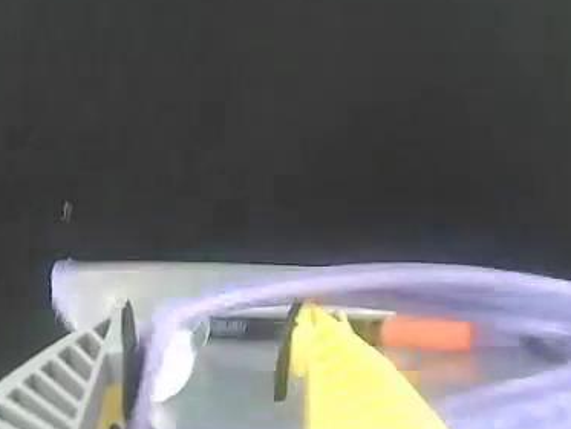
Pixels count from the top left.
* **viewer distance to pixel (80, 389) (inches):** 4.2
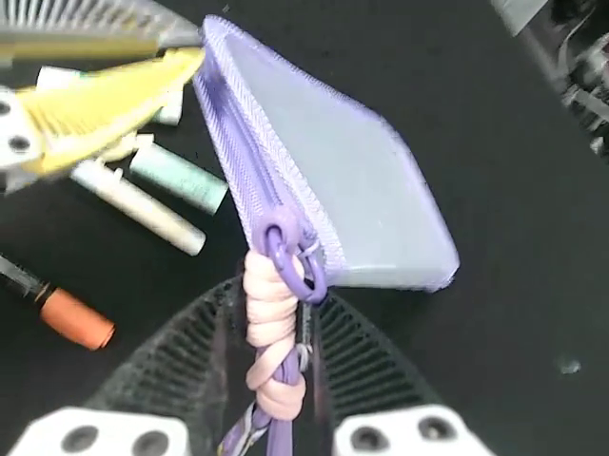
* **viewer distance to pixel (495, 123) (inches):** 14.6
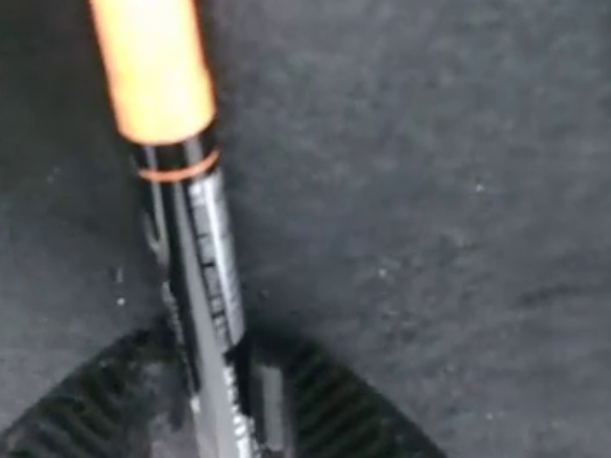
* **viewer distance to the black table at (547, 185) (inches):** 3.7
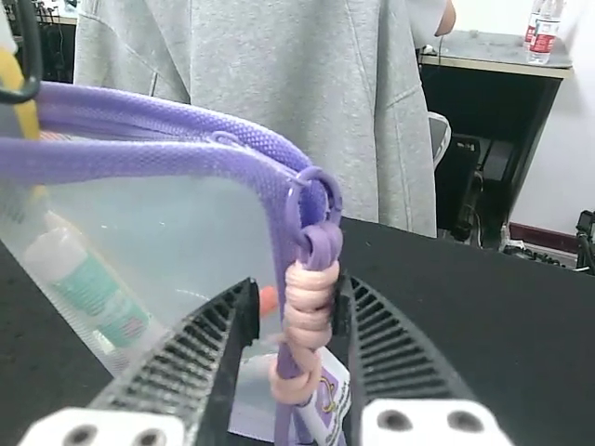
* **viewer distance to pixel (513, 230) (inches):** 68.2
